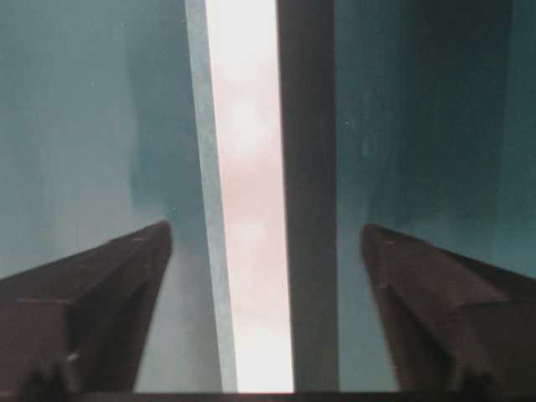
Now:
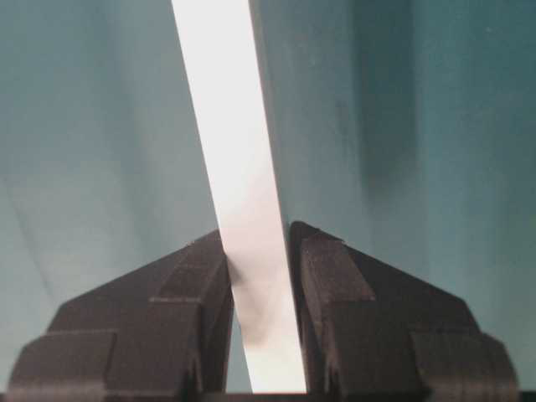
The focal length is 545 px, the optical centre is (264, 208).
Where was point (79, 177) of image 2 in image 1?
out of view
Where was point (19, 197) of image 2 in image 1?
out of view
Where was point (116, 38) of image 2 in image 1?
[23, 71]
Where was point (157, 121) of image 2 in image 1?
[86, 220]
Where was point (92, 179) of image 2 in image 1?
out of view
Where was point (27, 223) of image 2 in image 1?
out of view
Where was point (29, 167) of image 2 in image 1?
out of view
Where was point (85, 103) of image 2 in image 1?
out of view
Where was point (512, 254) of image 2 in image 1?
out of view
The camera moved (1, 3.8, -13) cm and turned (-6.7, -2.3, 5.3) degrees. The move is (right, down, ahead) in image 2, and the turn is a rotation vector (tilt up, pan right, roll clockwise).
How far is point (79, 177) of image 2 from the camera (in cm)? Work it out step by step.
Match in image 1: out of view, so can't triangulate
Depth ~ 32.5 cm
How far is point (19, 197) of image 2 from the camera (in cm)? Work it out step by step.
Match in image 1: out of view, so can't triangulate
Depth ~ 33.3 cm
